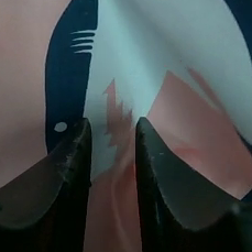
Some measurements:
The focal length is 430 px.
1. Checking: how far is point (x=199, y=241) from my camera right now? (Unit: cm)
~5 centimeters
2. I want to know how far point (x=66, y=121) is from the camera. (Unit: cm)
~16 centimeters
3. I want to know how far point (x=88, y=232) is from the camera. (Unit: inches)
~6 inches
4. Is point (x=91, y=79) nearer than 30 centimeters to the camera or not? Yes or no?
yes
